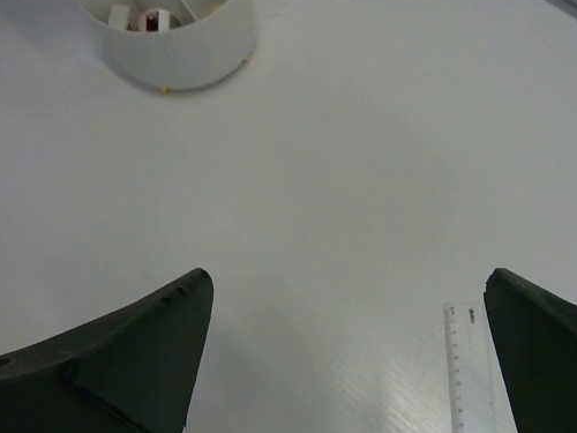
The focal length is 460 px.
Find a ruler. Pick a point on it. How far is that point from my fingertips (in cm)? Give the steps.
Where the fingertips would meet: pixel (348, 280), depth: about 14.9 cm
Ruler: pixel (467, 329), depth: about 37.3 cm
Forward = object depth - fingertip depth = 37.3 - 14.9 = 22.4 cm
Right of the fingertips: about 9.6 cm
Down from the fingertips: about 7.6 cm
Total distance = sqrt(forward^2 + right^2 + down^2) = sqrt(22.4^2 + 9.6^2 + 7.6^2) = 25.5 cm
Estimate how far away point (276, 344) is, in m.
0.362
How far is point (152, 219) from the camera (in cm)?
39.8
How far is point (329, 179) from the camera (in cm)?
42.1
